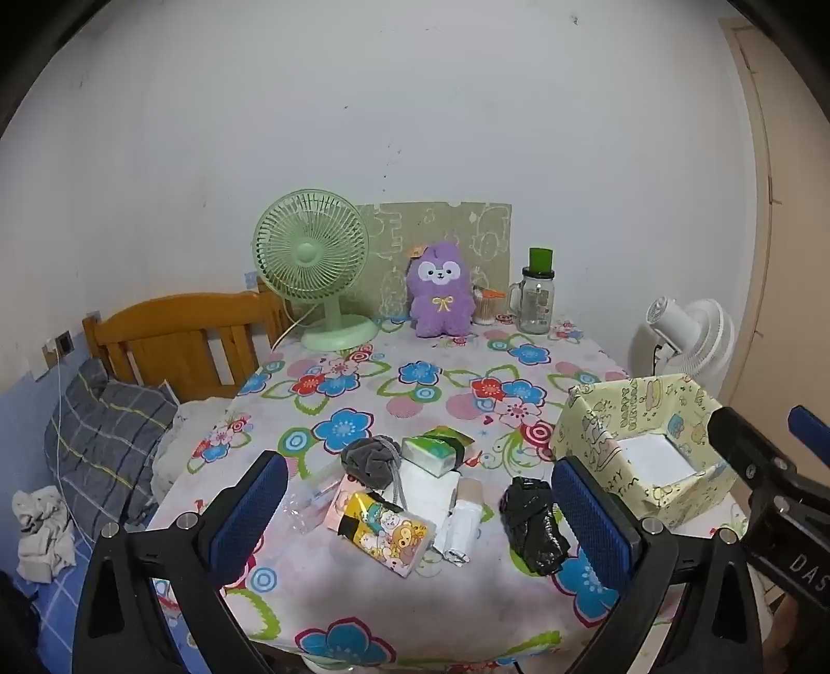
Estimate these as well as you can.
Operator: Where along the depth axis is the wooden bed headboard near (165, 331), counting from the camera in metres? Leave out the unit.
Robot: 0.749
Operator: Find the distance between the yellow cartoon-printed box near (673, 406) and the camera. In metres, please. Leave out the unit.
Robot: 0.321
Operator: I'm curious how wide the purple plush toy near (439, 275) is. In metres, please. Leave out the unit.
Robot: 0.129
Operator: Need depth of the purple plush toy near (439, 275) from the camera. In metres, please. Leave out the unit.
Robot: 0.661
